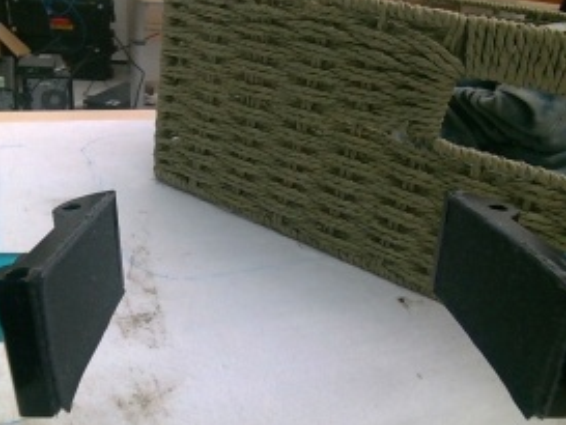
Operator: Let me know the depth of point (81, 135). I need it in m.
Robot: It's about 0.316 meters away.
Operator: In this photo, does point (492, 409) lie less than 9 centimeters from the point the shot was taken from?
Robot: No
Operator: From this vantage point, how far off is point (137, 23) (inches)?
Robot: Maybe 60.9 inches.
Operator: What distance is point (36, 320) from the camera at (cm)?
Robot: It's 6.5 centimeters away.
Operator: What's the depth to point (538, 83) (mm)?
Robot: 177 millimeters from the camera.
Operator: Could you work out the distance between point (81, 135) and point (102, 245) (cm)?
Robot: 26.0 centimeters or so.
